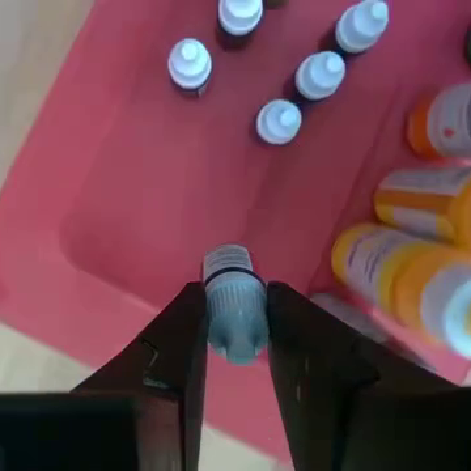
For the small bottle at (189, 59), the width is 1.7 cm.
